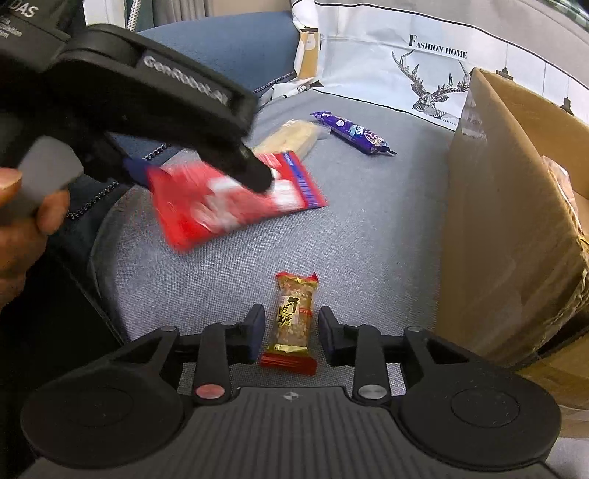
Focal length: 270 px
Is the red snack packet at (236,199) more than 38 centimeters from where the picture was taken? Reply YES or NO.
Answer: NO.
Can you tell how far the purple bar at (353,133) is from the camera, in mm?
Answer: I'd estimate 311 millimeters.
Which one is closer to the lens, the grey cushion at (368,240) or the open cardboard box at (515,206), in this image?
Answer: The open cardboard box is the nearer one.
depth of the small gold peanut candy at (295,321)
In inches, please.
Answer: Maybe 6.0 inches.
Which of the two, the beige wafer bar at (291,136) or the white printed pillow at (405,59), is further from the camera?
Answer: It would be the white printed pillow.
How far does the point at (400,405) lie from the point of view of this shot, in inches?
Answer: The point at (400,405) sits about 2.0 inches away.
